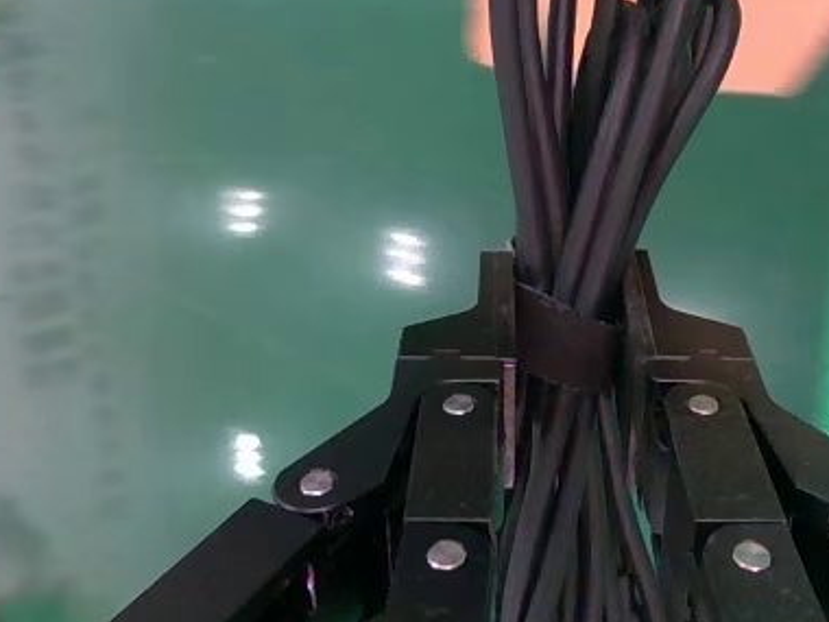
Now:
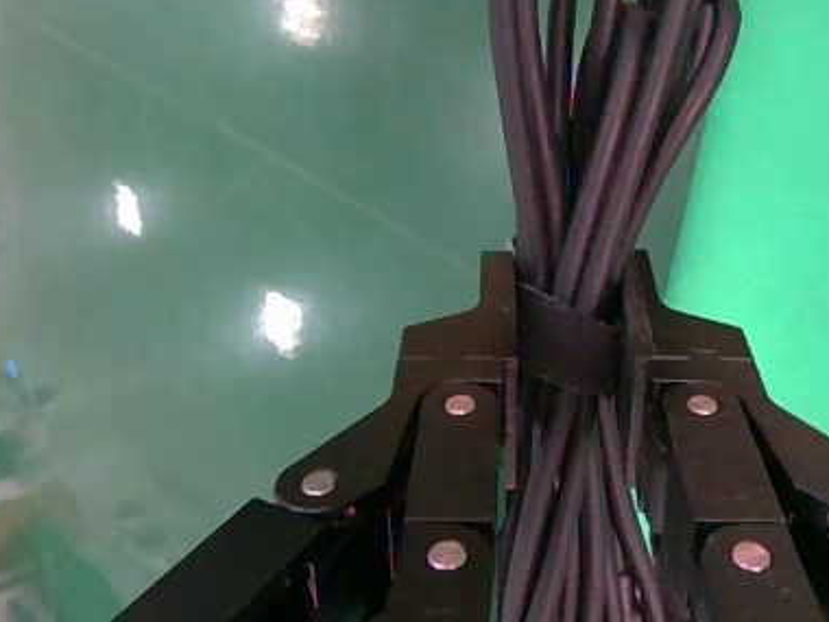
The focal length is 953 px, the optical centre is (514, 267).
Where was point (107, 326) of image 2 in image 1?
hidden
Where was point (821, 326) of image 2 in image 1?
out of view
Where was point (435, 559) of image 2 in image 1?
on the gripper
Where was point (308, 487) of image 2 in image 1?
on the gripper
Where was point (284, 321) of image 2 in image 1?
hidden
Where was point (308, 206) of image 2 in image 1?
hidden
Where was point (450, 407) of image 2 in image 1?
on the gripper
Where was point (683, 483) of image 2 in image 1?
on the gripper
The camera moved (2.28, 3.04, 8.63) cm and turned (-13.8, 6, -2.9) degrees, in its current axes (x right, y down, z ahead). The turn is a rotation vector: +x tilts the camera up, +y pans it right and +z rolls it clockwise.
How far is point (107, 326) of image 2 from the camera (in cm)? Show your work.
In image 1: hidden, so can't triangulate
Estimated depth ≈ 84.1 cm
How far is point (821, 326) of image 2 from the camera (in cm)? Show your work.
In image 1: out of view, so can't triangulate
Estimated depth ≈ 38.9 cm
